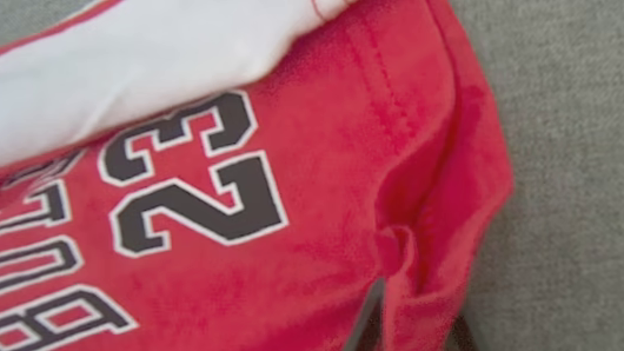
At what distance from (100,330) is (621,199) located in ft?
0.302

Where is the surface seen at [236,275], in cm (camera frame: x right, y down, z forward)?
(-1.3, 1.7, 10.3)

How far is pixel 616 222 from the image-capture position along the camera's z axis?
0.087m

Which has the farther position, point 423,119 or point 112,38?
point 112,38

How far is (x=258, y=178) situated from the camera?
0.110 meters

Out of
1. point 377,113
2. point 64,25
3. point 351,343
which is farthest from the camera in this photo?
point 64,25

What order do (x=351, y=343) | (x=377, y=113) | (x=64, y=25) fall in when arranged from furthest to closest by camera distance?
(x=64, y=25) → (x=377, y=113) → (x=351, y=343)

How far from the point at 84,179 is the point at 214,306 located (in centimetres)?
4.0

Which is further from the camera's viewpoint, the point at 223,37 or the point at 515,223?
the point at 223,37

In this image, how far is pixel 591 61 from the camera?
0.099 m

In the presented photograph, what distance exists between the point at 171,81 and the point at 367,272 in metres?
0.054

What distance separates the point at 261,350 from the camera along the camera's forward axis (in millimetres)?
96

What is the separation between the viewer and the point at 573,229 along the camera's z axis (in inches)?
3.53

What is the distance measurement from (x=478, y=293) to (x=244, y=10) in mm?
67

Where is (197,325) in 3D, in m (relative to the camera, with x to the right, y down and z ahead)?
(-0.019, 0.026, 0.102)

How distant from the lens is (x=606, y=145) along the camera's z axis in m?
0.092

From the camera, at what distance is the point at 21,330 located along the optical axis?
111mm

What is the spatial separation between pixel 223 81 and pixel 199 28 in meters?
0.011

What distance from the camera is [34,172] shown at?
12.8 centimetres

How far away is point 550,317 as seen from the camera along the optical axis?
8.6 cm

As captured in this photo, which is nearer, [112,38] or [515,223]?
[515,223]

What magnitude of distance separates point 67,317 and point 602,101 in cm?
10.2

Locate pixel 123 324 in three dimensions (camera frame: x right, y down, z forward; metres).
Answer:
(-0.032, 0.026, 0.107)
